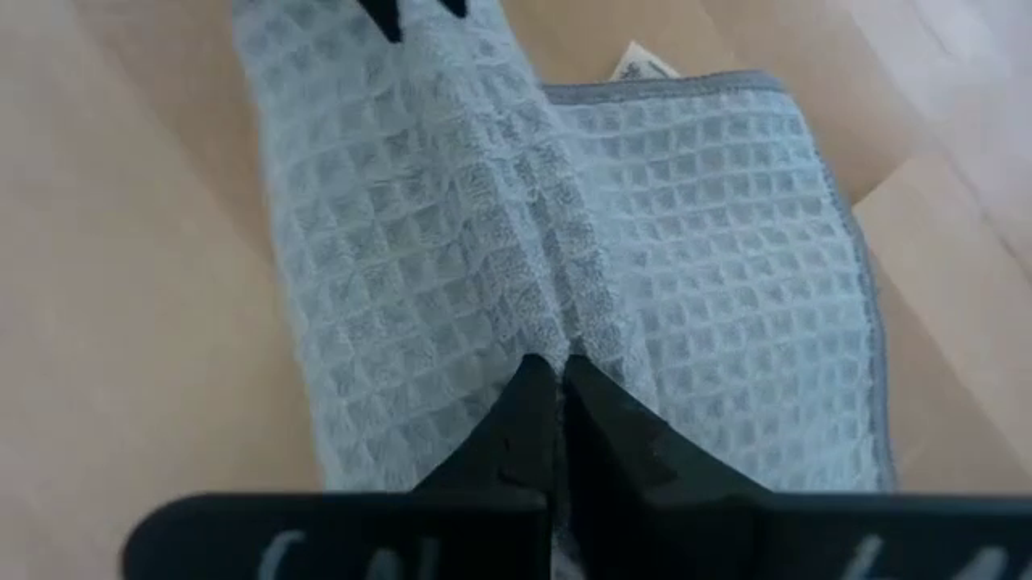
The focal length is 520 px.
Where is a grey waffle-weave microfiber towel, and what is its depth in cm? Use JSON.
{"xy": [518, 218], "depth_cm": 11.2}
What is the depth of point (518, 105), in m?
0.120
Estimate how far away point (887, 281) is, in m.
0.167
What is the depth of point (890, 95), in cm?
16.8
